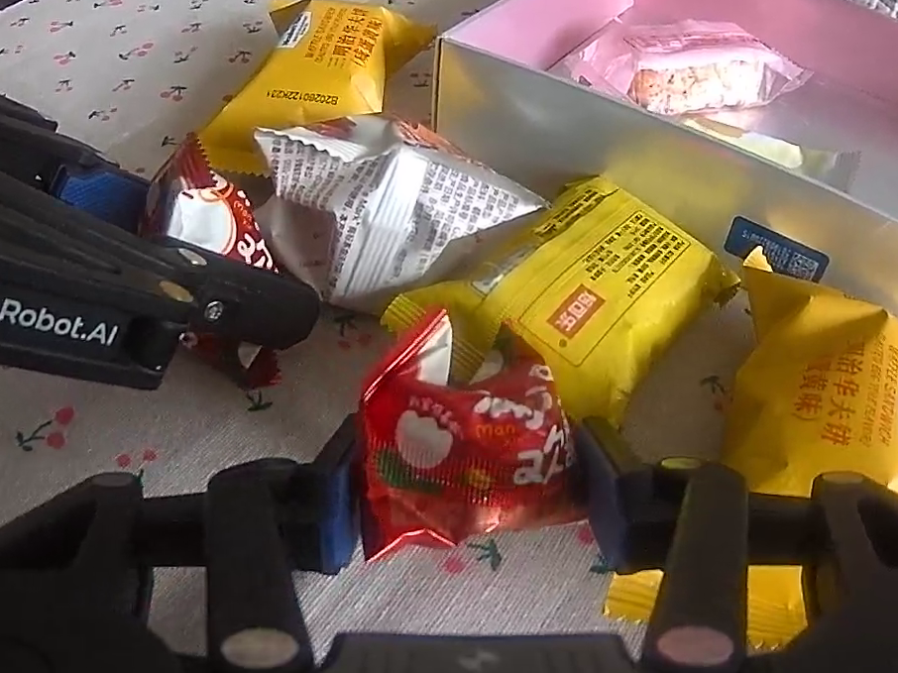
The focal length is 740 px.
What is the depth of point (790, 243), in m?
0.21
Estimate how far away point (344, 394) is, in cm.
19.4
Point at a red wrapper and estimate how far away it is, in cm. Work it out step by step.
Pixel: (462, 463)
Opposite edges: (437, 311), (475, 534)
Span in pixels = √((475 − 437)² + (534 − 311)²) = 226 px
Physical span ≈ 3.8 cm
Distance from the camera = focal length × physical span / span in pixels = 740 × 3.8 / 226 = 12.4 cm
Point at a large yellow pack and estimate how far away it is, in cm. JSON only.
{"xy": [600, 280], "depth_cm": 18.6}
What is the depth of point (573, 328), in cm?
17.5
